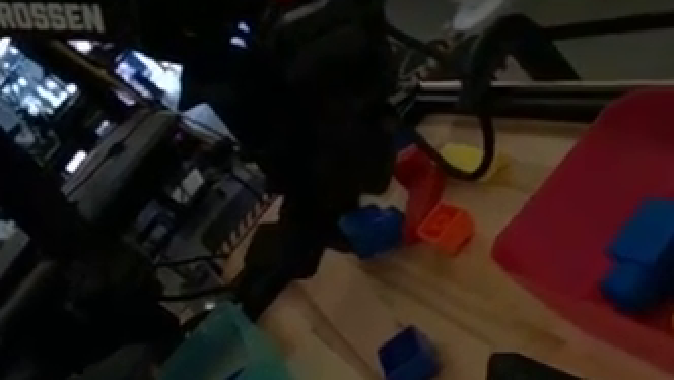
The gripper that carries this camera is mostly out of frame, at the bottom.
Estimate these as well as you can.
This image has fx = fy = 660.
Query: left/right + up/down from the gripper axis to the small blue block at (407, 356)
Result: 8.3 cm to the right, 15.7 cm down
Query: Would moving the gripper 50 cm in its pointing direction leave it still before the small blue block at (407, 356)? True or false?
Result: false
